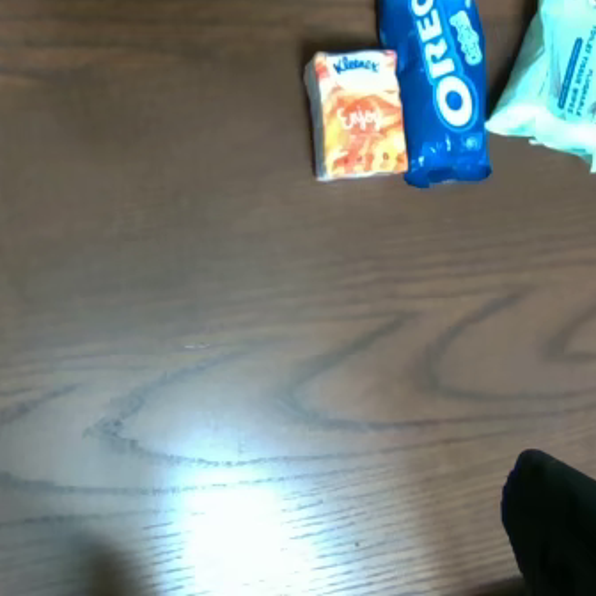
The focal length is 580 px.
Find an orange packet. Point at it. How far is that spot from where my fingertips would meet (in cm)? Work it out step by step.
Where the fingertips would meet: pixel (221, 482), depth ≈ 9.5 cm
Orange packet: pixel (352, 78), depth ≈ 33.9 cm
Ahead = object depth - fingertip depth = 33.9 - 9.5 = 24.4 cm
Right of the fingertips ≈ 7.5 cm
Down from the fingertips ≈ -15.1 cm
Distance = sqrt(ahead^2 + right^2 + down^2) = sqrt(24.4^2 + 7.5^2 + (-15.1)^2) = 29.7 cm
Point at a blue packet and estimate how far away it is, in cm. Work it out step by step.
Location: (430, 16)
Edges: (398, 72), (485, 68)
Size in the image = sqrt((485 - 398)^2 + (72 - 68)^2) = 87 px
Physical size ≈ 5.2 cm
Distance = focal length * physical size / size in the image = 580 * 5.2 / 87 = 34.7 cm
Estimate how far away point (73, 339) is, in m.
0.350
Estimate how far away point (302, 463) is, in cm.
37.6
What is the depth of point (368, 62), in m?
0.341
